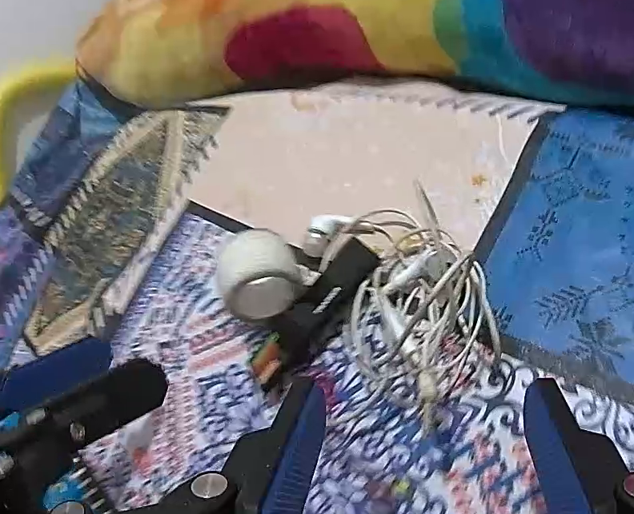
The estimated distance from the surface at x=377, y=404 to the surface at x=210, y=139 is 9.3 inches.
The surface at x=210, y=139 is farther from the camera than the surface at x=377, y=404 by 6.4 inches.
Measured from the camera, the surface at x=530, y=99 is 10.0 inches away.
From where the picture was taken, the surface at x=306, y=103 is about 11.8 inches away.
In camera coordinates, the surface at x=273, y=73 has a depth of 14.6 inches.
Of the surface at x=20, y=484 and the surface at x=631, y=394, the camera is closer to the surface at x=20, y=484.
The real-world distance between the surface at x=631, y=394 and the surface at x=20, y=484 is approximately 7.1 inches.
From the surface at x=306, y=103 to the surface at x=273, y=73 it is 3.6 inches.
